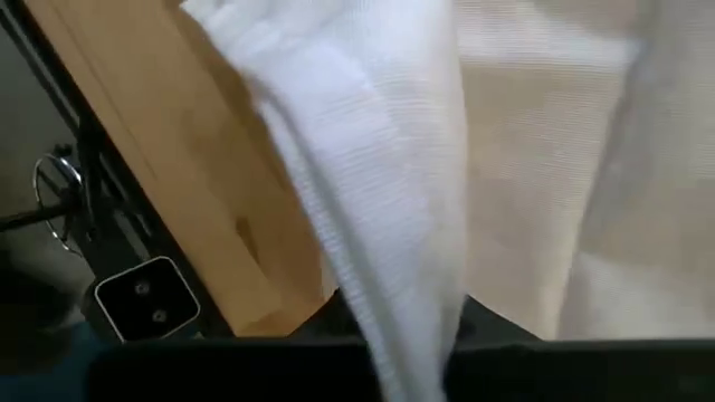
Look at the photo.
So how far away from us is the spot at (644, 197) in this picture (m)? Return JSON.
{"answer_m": 0.106}
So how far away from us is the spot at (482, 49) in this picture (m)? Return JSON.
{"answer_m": 0.117}
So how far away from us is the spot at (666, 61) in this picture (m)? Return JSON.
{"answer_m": 0.097}
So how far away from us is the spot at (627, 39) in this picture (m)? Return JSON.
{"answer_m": 0.099}
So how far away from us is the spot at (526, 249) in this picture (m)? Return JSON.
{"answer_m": 0.125}
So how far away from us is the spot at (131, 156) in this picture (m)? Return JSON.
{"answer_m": 0.220}
